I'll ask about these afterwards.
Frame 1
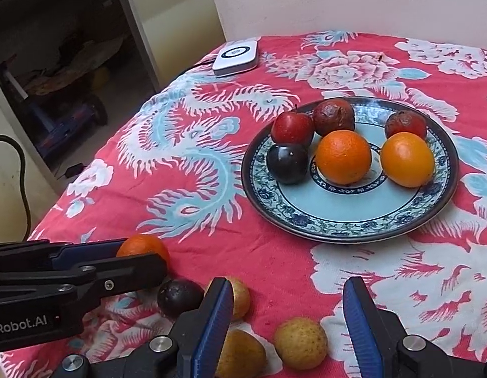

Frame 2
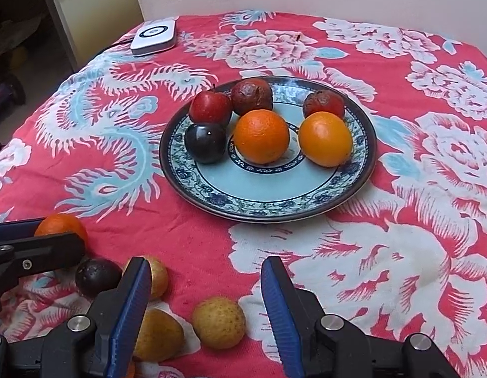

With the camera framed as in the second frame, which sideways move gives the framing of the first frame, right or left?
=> left
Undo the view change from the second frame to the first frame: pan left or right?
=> right
